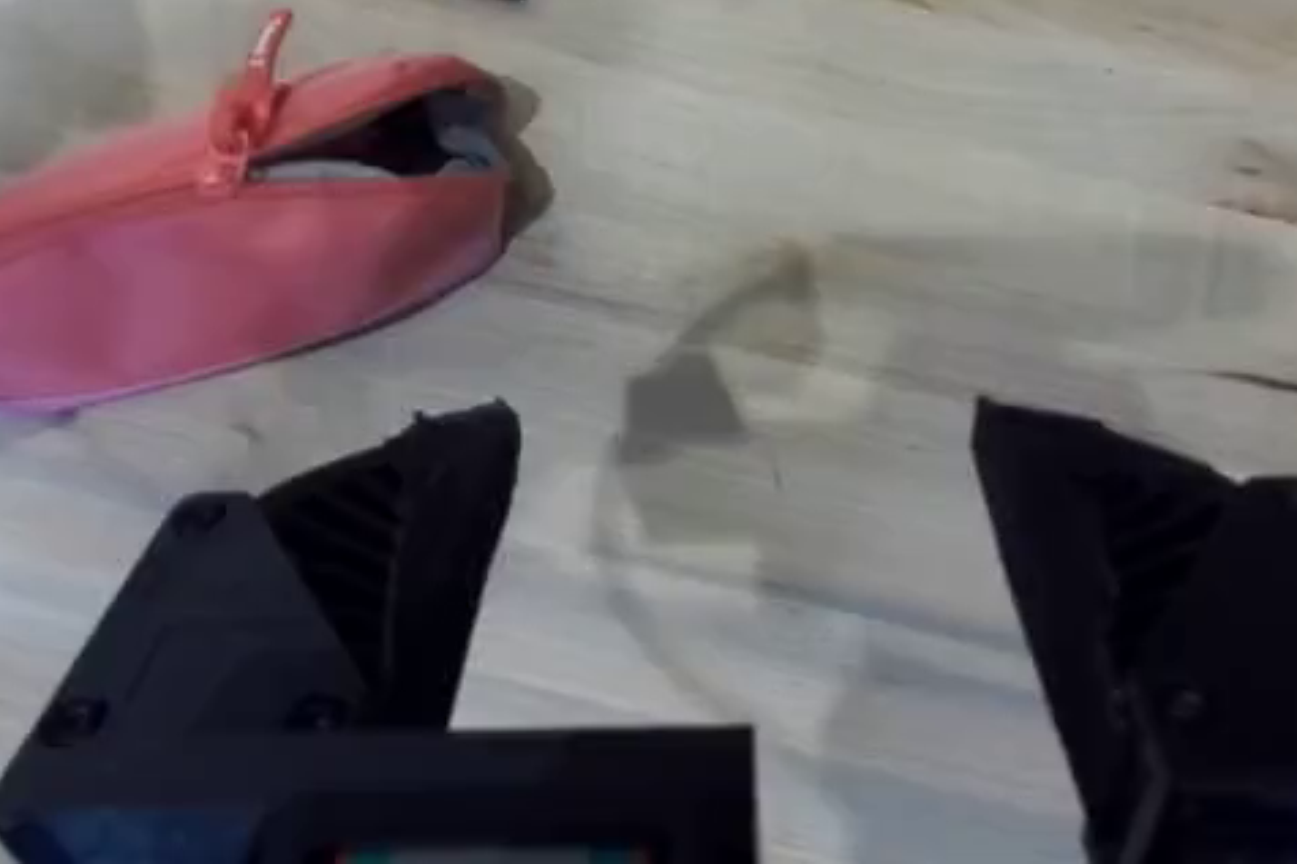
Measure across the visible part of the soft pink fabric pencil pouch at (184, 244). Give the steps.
True span ≈ 8.3 cm
Edges: (138, 128), (233, 366)
Span in pixels = √((233 - 138)² + (366 - 128)²) = 256 px
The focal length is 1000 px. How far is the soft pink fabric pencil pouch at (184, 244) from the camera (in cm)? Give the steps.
Distance = focal length · true span / span in pixels = 1000 · 8.3 / 256 = 32.4 cm
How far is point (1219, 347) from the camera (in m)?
0.37
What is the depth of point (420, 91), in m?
0.30
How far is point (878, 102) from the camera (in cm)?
36.6
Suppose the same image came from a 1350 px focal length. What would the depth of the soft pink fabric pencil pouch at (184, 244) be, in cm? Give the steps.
Distance = focal length · true span / span in pixels = 1350 · 8.3 / 256 = 43.8 cm
